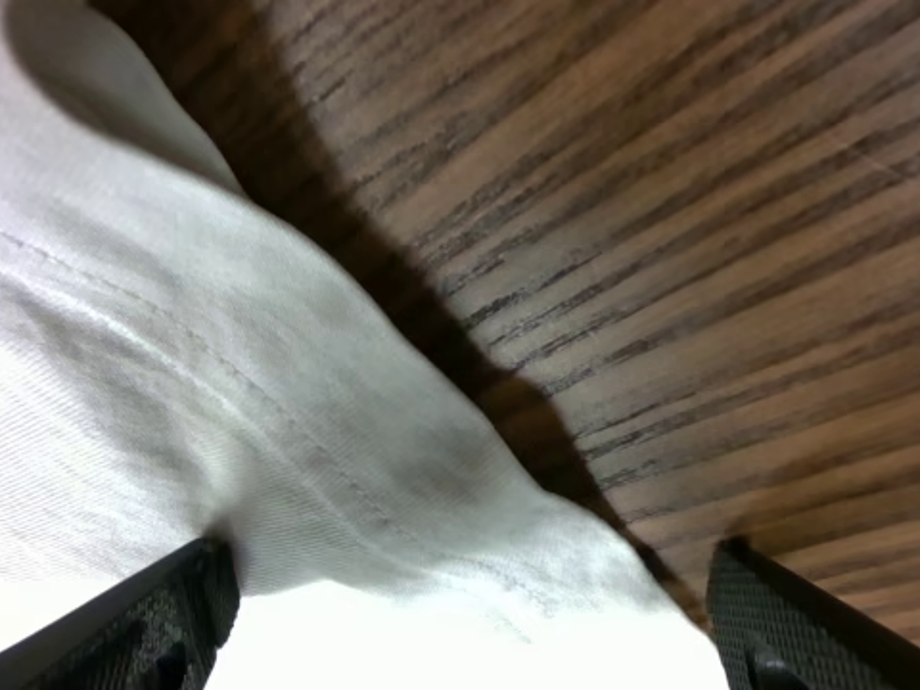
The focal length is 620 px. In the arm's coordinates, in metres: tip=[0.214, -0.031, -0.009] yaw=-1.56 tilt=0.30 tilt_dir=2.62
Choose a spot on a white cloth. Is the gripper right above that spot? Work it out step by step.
White cloth: at (148, 386)
Where the gripper would land: (472, 571)
Offset right in the image ≈ -0.041 m
Offset up in the image ≈ 0.033 m
Image right, in the arm's axes = (cos(yaw), sin(yaw)) = (cos(-1.56), sin(-1.56)) = (0.011, -1.000)
Image up, in the arm's axes = (-sin(yaw), cos(yaw)) = (1.000, 0.011)
Move = offset right · image right + offset up · image up = -0.041 · (0.011, -1.000) + 0.033 · (1.000, 0.011) = (0.033, 0.041) m
Goal = tip + move = (0.214, -0.031) + (0.033, 0.041) = (0.247, 0.010) m
Length of the move = √(0.033² + 0.041²) = 0.053 m
Lined up (within 0.02 m)? 0.053 ≥ 0.02, so no
